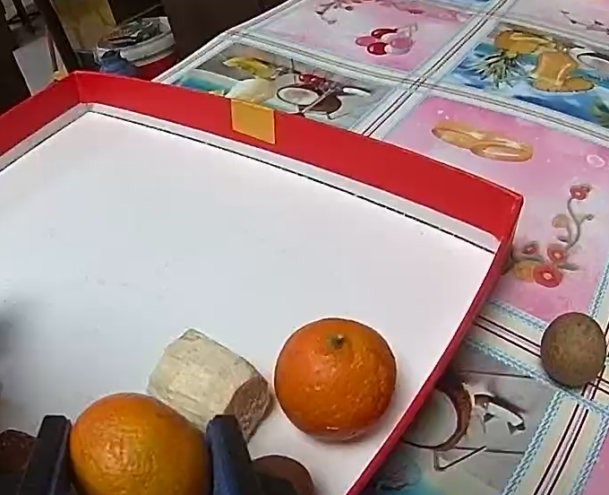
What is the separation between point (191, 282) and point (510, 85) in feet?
0.747

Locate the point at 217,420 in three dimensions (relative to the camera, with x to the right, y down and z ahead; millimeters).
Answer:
(-18, 37, 113)

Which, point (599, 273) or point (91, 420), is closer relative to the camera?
point (91, 420)

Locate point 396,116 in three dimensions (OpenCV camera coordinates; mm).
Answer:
(52, -69, 290)

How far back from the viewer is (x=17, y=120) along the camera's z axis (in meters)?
0.277

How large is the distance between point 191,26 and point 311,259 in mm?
1617

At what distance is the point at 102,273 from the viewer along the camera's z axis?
8.13 inches

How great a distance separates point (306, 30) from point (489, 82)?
14.1 centimetres

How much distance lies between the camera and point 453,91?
0.306 m

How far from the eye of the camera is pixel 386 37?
371 millimetres

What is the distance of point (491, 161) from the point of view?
25.3 centimetres

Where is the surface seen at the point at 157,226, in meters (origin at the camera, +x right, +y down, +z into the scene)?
(-0.061, -0.009, 0.225)

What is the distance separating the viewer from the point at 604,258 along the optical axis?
0.201 metres

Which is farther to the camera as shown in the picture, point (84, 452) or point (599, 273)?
point (599, 273)

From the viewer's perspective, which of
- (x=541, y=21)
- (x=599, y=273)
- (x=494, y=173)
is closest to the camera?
(x=599, y=273)

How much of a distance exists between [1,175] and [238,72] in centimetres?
15.9

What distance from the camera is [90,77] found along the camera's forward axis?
0.293 meters

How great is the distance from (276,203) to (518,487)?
145mm

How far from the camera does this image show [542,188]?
23.4 centimetres

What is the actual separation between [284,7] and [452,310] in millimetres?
318

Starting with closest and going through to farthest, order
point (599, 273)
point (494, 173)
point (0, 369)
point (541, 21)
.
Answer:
point (0, 369), point (599, 273), point (494, 173), point (541, 21)

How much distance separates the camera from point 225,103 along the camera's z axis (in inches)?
9.72

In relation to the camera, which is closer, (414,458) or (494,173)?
(414,458)
